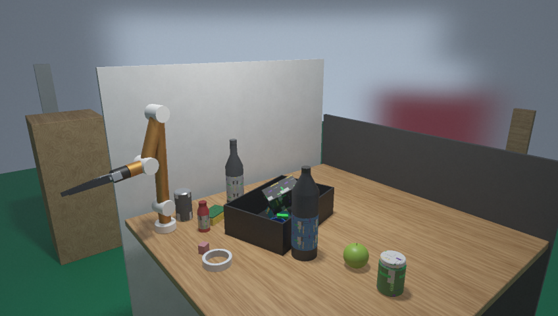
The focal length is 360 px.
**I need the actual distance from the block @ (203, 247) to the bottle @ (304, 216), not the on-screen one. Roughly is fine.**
Approximately 0.4 m

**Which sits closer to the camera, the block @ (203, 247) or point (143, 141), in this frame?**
The block @ (203, 247)

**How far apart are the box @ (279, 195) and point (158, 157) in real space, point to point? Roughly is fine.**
Approximately 0.5 m

